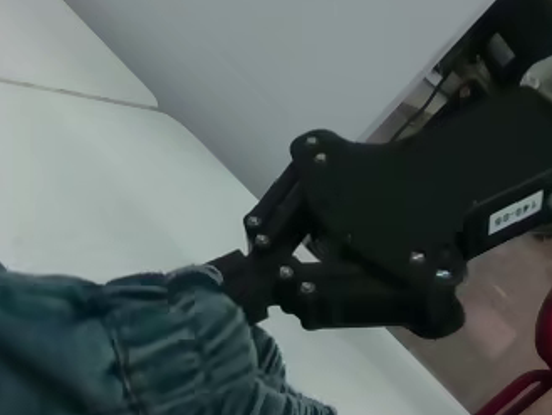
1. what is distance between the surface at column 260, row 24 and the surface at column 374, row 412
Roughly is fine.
I get 0.40 meters.
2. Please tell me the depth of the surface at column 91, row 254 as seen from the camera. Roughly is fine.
0.55 meters from the camera.
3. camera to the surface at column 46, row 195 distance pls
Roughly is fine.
About 0.57 meters from the camera.
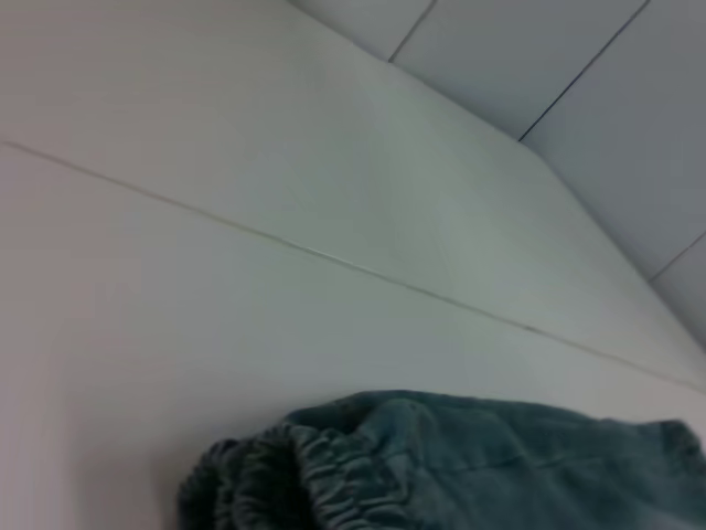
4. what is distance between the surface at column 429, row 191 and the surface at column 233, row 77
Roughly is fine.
I get 0.24 meters.
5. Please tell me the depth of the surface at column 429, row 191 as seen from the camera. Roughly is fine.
0.72 meters from the camera.
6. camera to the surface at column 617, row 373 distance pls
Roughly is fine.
About 0.67 meters from the camera.
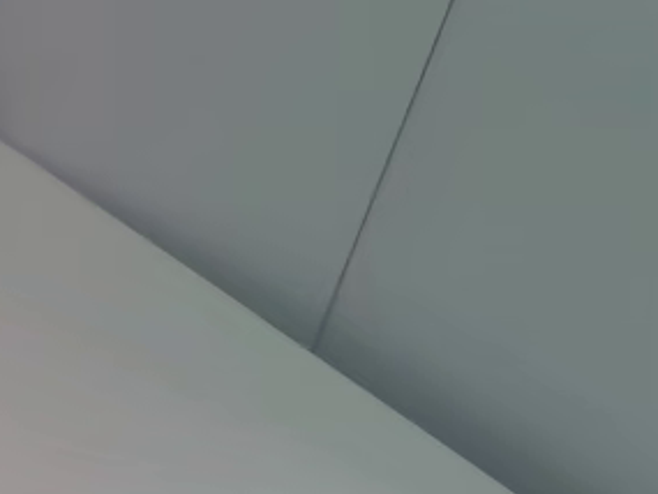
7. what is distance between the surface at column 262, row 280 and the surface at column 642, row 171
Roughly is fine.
I get 0.30 meters.
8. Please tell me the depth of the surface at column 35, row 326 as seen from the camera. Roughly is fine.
0.87 meters from the camera.
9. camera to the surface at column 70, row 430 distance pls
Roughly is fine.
About 0.77 meters from the camera.
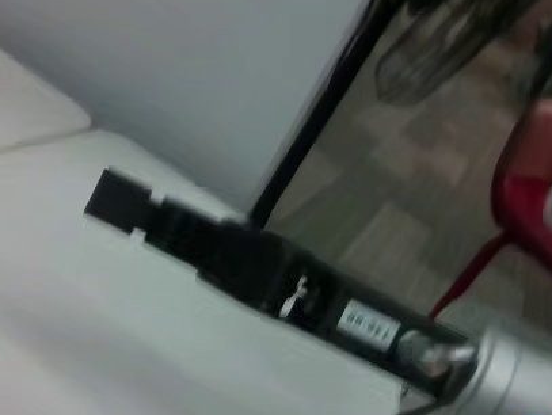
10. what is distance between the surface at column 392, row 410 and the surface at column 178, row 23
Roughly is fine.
I get 0.38 meters.
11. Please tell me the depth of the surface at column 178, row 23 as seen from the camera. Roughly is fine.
0.73 meters from the camera.
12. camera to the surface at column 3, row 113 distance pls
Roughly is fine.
About 0.64 meters from the camera.
